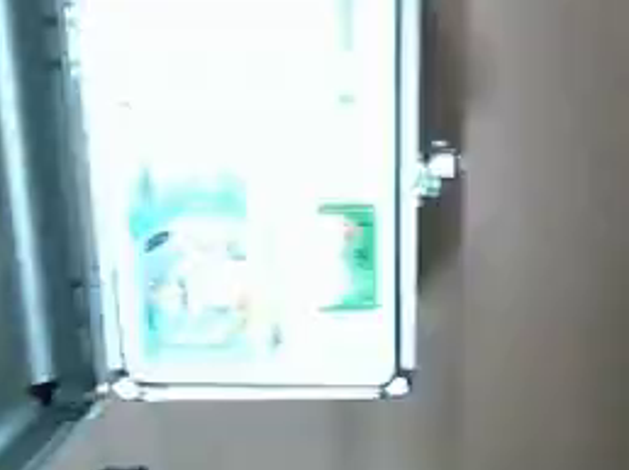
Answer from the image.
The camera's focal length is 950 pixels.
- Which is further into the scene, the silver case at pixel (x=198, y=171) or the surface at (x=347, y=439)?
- The surface at (x=347, y=439).
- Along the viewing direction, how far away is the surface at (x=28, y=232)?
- 501 millimeters.
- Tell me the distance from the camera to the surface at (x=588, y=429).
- 664 millimeters.
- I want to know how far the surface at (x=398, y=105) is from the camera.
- 479 millimeters.
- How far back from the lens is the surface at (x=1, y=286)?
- 488 millimeters.
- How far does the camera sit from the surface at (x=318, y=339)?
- 544 millimeters.
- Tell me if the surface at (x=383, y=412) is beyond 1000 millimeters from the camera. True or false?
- False.
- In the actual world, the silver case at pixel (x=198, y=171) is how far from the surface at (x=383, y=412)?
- 245 millimeters.
